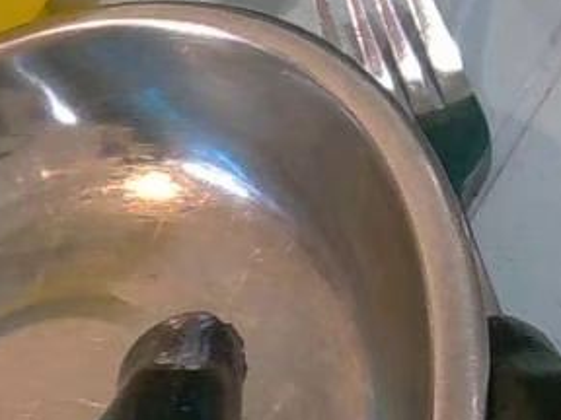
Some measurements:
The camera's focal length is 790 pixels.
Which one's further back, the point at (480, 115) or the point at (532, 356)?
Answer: the point at (480, 115)
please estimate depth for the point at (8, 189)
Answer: 176 mm
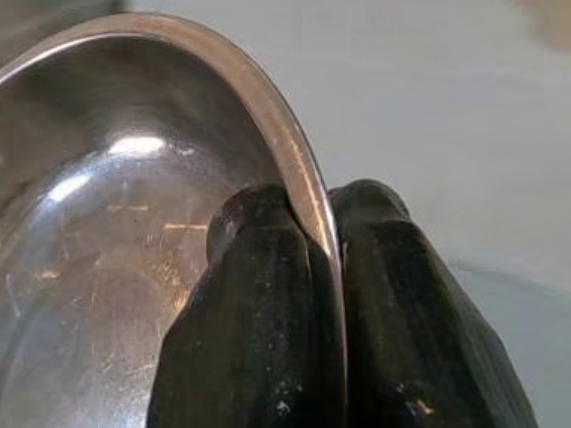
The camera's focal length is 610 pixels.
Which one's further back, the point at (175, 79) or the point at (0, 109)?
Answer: the point at (0, 109)
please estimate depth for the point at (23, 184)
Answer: 176 mm
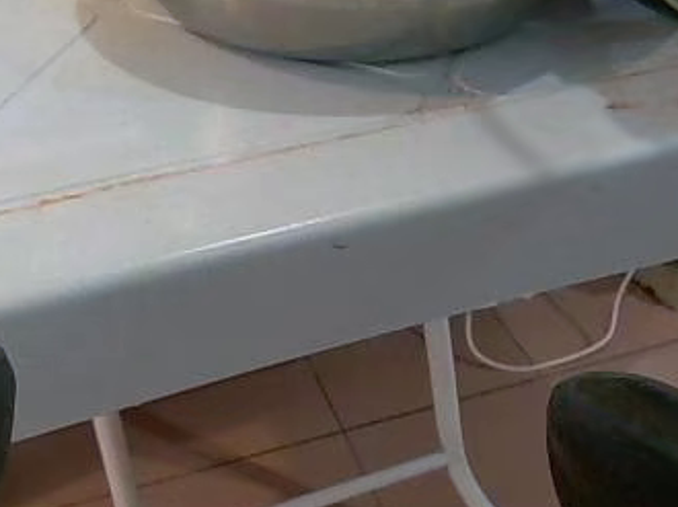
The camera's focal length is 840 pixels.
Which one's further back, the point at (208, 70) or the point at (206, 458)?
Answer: the point at (206, 458)
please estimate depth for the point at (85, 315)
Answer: 174 mm
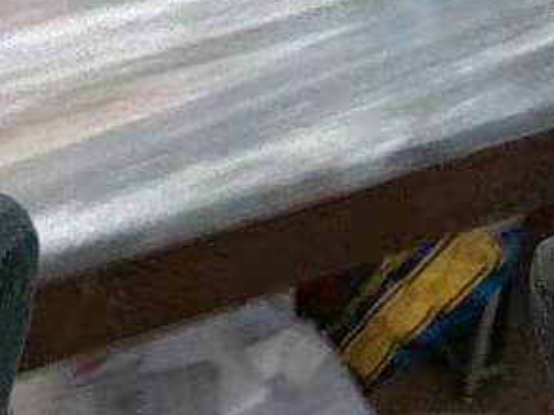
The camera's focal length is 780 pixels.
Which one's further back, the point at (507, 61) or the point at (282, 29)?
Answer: the point at (282, 29)
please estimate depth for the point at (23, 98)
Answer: 466 mm
